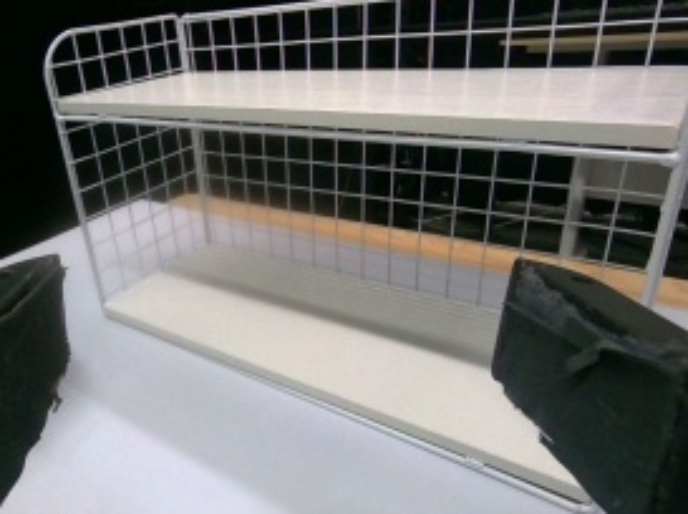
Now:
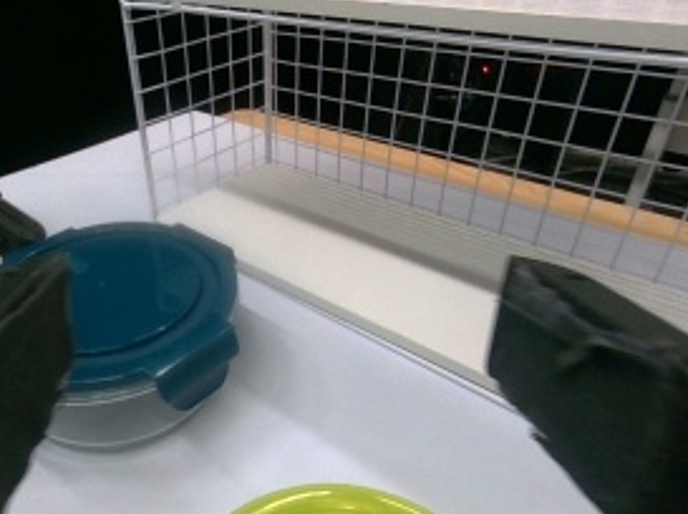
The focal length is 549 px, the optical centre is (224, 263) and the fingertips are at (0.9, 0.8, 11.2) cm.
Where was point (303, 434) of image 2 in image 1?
[244, 492]
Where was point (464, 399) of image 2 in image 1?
[407, 452]
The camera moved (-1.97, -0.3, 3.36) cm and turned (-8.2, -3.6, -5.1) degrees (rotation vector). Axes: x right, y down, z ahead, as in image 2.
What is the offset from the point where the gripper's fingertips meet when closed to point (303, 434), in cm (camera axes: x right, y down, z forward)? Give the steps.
Same point in image 1: (244, 492)
Lens distortion: small
Without the rotation = (244, 492) rotated by (8.2, 3.6, 5.1) degrees = (261, 407)
Parallax in x = 261 − 303 = -42 px
Pixels from centre = 261 − 224 = 37 px
Depth = (focal length × move right − pixels from centre × move ahead) ÷ parallax = (549 × (-1.97) − 37 × 3.36) ÷ (-42) = (-1081.53 − 124.32) ÷ (-42) = -1205.85 ÷ (-42) = 28.7 cm
Right of the camera = (x − centre x) × depth ÷ focal length = (303 − 224) × 28.7 ÷ 549 = 4.1 cm
Down from the camera = (y − centre y) × depth ÷ focal length = (434 − 263) × 28.7 ÷ 549 = 8.9 cm
Offset = (right, down, depth) − fingertips = (4.1, 8.9, 28.7) − (0.9, 0.8, 11.2) = (3.2, 8.1, 17.5) cm
Between the fingers? no
